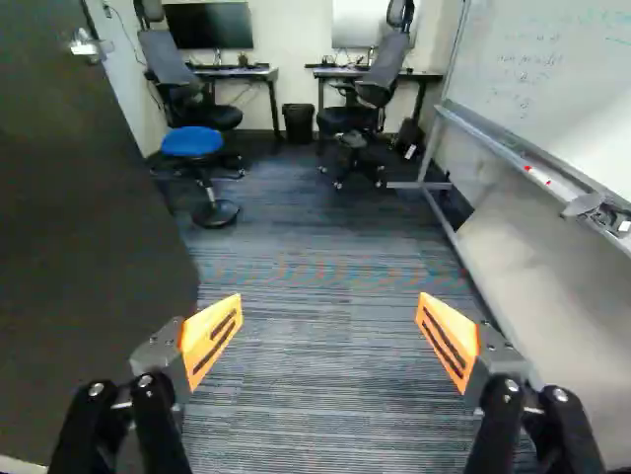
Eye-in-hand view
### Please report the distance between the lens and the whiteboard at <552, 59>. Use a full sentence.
The whiteboard at <552, 59> has a depth from the camera of 78.2cm.

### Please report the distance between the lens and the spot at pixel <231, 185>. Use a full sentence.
In camera coordinates, the spot at pixel <231, 185> has a depth of 210.3cm.

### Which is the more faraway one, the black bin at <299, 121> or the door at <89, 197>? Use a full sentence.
Between the door at <89, 197> and the black bin at <299, 121>, the one that lies farther from the camera is the black bin.

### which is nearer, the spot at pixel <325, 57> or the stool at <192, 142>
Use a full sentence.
In this photo, of the spot at pixel <325, 57> and the stool at <192, 142>, the one closer to the camera is the stool at <192, 142>.

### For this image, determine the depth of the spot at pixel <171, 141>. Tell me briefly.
The spot at pixel <171, 141> sits 127.8cm from the camera.

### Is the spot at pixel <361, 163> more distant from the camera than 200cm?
yes

